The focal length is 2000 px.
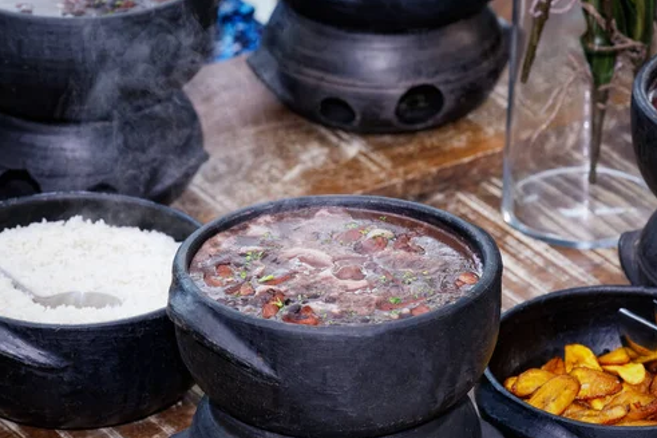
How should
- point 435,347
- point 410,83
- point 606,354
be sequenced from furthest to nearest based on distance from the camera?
point 410,83, point 606,354, point 435,347

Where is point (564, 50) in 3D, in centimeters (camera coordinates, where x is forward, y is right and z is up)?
(357, 42, 30)

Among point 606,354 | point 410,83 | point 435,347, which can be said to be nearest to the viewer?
point 435,347

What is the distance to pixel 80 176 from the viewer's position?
353 cm

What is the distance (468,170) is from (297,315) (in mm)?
1628

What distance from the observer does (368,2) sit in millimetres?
3753

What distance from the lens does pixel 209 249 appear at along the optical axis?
258 cm

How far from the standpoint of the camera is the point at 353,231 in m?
2.62

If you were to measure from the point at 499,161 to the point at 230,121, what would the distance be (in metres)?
0.58

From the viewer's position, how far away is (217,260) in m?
2.54

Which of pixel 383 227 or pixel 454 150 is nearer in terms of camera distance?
pixel 383 227

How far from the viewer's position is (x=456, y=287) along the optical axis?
8.02ft

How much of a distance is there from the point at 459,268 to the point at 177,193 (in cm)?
130

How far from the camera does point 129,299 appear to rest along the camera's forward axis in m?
3.00

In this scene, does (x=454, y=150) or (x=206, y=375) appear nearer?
(x=206, y=375)

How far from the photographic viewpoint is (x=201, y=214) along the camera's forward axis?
374cm

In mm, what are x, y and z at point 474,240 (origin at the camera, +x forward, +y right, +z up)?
(2553, 186, -27)

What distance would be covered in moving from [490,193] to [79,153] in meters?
0.82

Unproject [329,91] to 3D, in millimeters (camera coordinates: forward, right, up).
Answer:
(3985, 3, 253)

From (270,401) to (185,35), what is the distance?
47.4 inches

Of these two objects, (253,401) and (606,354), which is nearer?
(253,401)

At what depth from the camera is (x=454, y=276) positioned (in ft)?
8.15

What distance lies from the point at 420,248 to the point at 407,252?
3 centimetres
